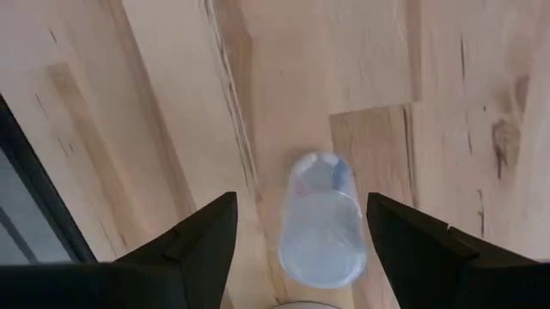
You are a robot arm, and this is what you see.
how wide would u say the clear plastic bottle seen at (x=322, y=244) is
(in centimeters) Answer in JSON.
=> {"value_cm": 3.0}
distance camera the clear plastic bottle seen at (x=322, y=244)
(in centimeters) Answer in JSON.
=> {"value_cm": 9.6}
